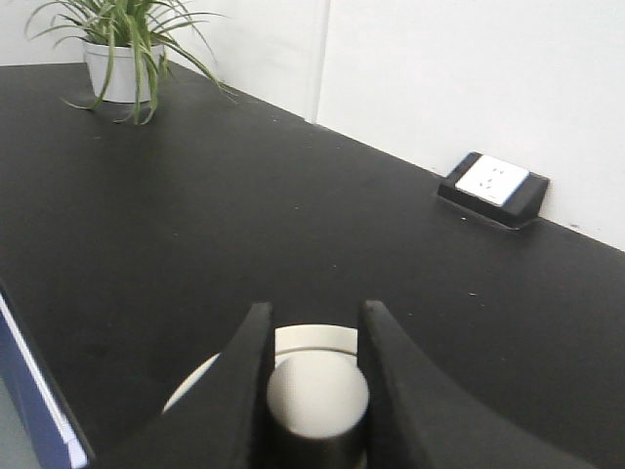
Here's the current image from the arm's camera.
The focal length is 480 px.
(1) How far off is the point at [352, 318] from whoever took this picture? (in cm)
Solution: 53.5 centimetres
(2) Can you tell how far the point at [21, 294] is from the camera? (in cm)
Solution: 51.7 centimetres
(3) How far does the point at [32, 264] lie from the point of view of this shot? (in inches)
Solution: 22.3 inches
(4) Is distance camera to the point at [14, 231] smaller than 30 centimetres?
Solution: no
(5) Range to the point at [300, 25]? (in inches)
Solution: 45.2 inches
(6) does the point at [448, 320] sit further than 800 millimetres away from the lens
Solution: no
